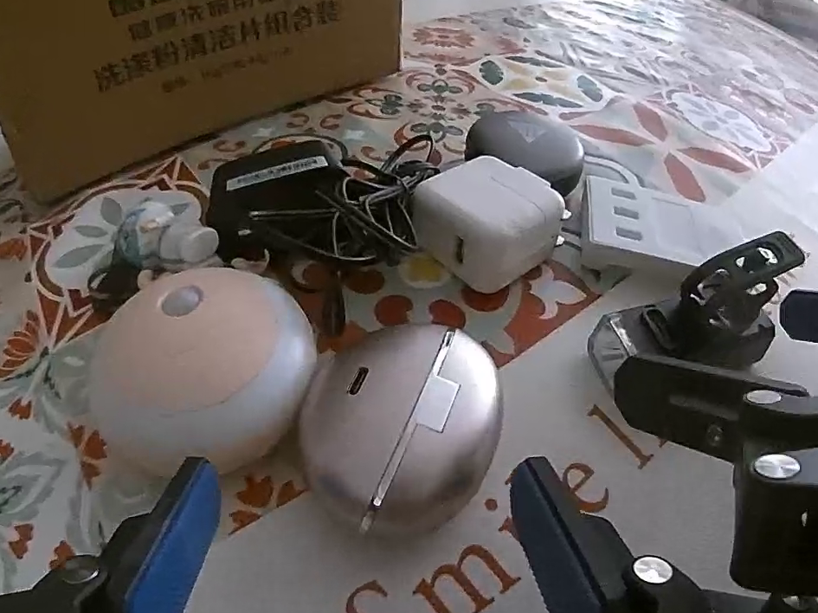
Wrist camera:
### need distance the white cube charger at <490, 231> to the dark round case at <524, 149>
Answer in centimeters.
6 cm.

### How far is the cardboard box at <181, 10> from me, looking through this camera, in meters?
0.21 m.

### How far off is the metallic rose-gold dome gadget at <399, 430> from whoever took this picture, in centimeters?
12 cm.

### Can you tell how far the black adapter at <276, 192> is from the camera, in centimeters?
18 cm.

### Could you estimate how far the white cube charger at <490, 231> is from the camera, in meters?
0.17 m.

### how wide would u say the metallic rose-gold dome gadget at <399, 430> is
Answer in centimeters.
5 cm.

